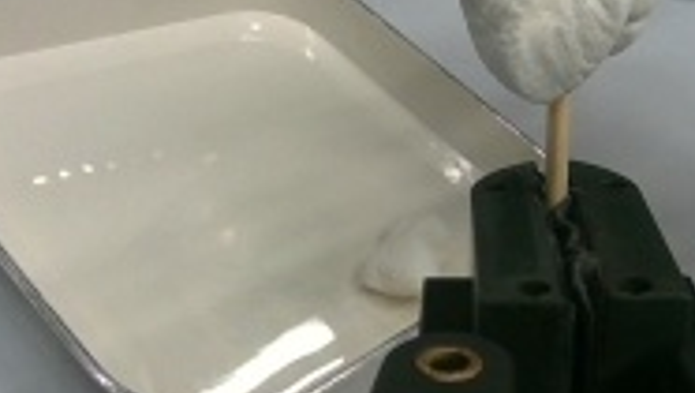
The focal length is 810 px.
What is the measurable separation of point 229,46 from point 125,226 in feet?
0.29

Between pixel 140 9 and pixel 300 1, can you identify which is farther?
pixel 300 1

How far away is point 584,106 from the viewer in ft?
1.04

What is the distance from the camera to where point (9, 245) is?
20.2cm

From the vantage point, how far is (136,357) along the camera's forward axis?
18.7 cm

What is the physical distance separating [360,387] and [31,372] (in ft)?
0.23

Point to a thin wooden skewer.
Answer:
(558,144)

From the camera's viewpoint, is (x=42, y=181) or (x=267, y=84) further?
(x=267, y=84)

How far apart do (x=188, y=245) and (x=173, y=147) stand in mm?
37

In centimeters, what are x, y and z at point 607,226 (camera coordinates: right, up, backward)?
(2.9, -0.3, -8.8)

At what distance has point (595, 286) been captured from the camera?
0.08m

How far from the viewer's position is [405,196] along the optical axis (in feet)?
0.81

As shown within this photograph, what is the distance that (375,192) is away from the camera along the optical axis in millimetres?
246

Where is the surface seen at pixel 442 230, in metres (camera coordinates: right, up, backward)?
(0.029, -0.010, -0.238)

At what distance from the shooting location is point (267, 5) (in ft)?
0.98

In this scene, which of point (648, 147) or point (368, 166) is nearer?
point (368, 166)

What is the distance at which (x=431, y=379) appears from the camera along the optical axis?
0.07 meters

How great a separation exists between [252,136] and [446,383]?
18.9cm
